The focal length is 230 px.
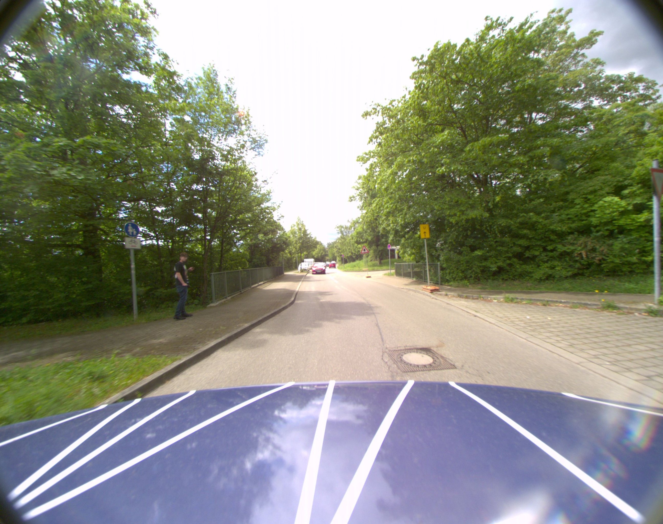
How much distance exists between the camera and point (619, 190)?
8.49m

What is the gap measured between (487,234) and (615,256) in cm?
350

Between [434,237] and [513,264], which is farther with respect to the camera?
[434,237]

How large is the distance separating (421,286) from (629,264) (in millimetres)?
6988

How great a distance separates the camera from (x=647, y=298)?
6.36m

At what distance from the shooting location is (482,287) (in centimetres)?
999

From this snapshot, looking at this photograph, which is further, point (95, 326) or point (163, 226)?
point (163, 226)

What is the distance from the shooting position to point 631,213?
802 cm

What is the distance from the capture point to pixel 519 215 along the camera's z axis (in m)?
9.43

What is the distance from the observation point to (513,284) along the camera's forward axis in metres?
9.70

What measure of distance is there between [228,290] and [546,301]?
1119 centimetres

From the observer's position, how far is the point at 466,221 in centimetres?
1053

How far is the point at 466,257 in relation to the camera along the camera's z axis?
451 inches

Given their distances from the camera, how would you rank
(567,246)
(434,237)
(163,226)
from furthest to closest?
1. (434,237)
2. (163,226)
3. (567,246)

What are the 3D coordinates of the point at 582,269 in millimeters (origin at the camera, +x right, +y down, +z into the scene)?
(8750, 174, 8162)

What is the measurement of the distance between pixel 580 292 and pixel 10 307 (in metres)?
17.2

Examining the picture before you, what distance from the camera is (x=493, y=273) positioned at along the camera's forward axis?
33.1 ft

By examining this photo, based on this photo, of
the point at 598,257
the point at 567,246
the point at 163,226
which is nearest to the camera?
the point at 598,257

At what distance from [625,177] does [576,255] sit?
2751mm

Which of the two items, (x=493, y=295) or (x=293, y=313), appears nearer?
(x=293, y=313)

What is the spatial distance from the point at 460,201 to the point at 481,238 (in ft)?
8.49

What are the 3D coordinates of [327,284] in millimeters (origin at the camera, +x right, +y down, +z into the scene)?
(-380, 1494, 17201)

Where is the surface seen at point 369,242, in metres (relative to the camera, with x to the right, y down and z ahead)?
(6.21, -3.67, 38.98)
